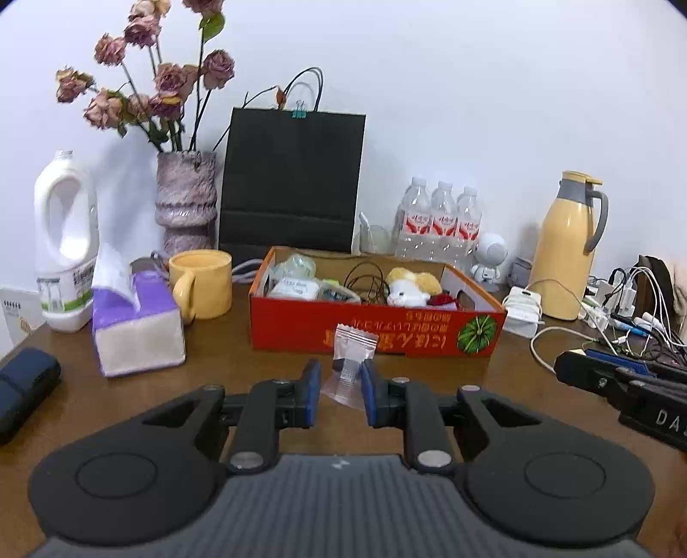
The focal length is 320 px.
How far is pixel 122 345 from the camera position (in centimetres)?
26.2

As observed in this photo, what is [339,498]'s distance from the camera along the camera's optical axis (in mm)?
48

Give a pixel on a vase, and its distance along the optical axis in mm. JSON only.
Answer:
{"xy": [185, 202], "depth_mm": 530}

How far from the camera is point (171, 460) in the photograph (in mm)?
53

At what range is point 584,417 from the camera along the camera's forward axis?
0.278 m

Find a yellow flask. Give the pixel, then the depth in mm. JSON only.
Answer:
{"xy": [567, 249], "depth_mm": 524}

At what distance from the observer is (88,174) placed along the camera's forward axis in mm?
317

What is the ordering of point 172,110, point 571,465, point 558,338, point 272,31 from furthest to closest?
point 272,31
point 558,338
point 172,110
point 571,465

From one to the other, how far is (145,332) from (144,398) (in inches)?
2.63

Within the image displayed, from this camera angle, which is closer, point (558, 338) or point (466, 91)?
point (558, 338)

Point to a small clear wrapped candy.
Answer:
(352, 359)

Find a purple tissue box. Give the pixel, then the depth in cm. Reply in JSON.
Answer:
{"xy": [138, 331], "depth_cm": 27.0}

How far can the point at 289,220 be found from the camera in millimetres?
569

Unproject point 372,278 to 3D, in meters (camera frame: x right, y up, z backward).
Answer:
(0.055, 0.017, -0.581)

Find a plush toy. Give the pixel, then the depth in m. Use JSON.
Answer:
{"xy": [410, 288], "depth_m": 0.495}

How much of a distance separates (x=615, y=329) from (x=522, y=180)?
0.426m

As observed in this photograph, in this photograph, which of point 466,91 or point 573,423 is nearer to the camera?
point 573,423

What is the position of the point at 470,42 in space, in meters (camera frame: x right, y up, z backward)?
(0.304, 0.579, -0.545)

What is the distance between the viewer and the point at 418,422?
2.96 inches

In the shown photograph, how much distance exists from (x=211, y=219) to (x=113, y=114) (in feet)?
0.941

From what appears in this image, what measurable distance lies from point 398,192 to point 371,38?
36.7 centimetres

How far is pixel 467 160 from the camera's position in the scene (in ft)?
2.143

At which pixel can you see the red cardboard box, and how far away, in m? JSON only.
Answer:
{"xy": [296, 329], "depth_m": 0.361}
